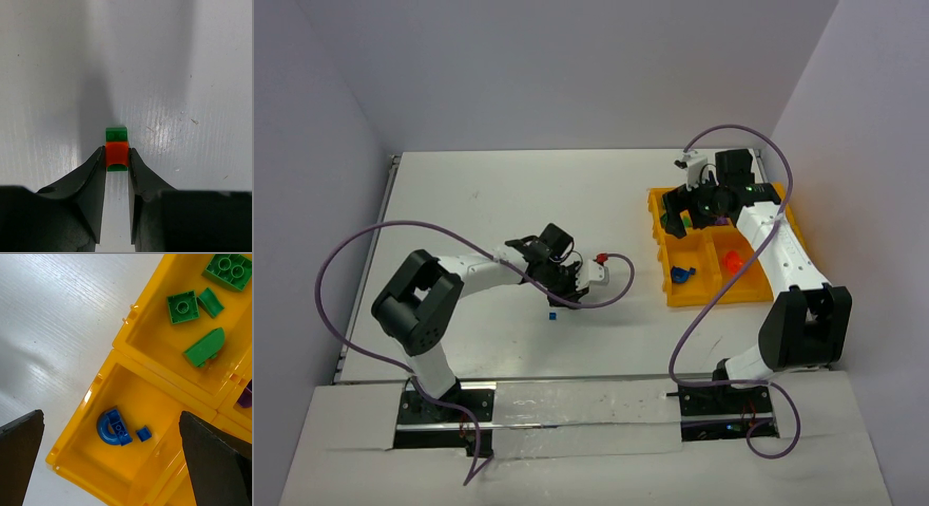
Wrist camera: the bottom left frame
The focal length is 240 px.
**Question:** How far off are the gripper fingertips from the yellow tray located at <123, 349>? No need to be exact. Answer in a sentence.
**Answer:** It measures 9 cm.

